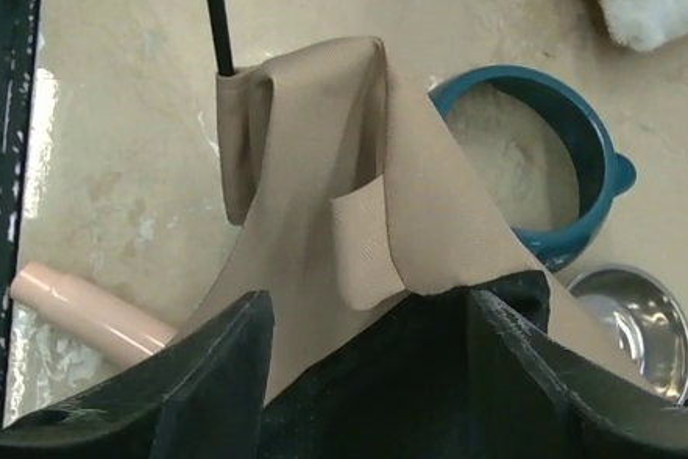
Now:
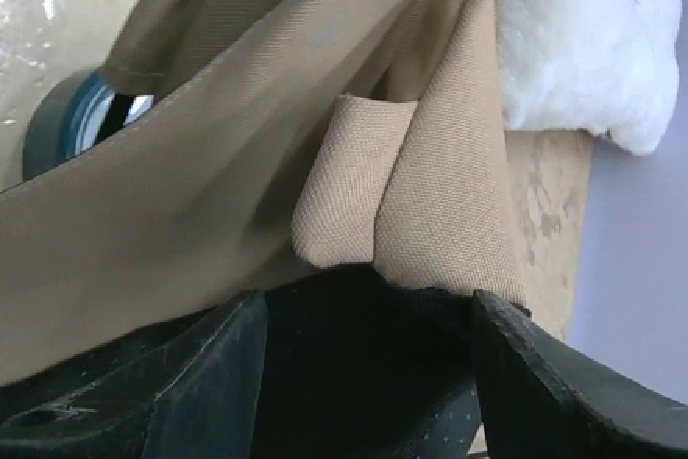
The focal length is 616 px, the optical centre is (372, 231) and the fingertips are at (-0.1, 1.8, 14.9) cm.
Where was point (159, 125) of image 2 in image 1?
[244, 252]
